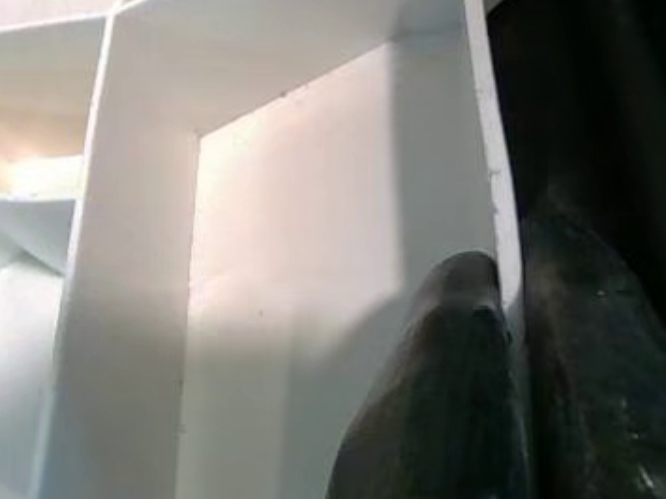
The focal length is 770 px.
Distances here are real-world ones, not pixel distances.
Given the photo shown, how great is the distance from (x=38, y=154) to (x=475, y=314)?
5.92 inches

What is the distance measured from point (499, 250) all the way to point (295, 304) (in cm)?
7.4

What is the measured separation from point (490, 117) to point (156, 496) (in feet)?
0.274

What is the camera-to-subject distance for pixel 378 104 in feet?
0.546

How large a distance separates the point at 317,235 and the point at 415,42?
5.1 cm

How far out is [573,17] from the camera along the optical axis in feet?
0.514

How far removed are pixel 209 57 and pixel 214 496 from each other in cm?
8.9

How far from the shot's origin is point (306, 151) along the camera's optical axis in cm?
16.7

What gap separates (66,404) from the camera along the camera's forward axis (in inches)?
4.46

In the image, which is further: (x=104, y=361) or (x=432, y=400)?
(x=104, y=361)

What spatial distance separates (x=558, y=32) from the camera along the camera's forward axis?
0.514ft

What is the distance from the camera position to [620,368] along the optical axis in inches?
2.44

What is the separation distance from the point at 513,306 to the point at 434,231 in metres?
0.070

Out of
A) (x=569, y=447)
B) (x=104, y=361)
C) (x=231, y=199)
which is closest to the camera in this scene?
(x=569, y=447)

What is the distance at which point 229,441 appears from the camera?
14.0 cm

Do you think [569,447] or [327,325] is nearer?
[569,447]

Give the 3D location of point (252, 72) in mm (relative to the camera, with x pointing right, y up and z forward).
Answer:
(-18, 40, 171)

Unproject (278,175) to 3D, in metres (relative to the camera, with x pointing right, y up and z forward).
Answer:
(-0.011, 0.016, 0.167)

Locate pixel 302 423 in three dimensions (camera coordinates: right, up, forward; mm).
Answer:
(-5, -30, 136)

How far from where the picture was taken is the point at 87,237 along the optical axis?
5.12 inches

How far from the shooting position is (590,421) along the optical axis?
0.060 meters

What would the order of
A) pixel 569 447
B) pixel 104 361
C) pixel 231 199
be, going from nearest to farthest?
pixel 569 447, pixel 104 361, pixel 231 199

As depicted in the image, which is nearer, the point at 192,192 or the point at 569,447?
the point at 569,447
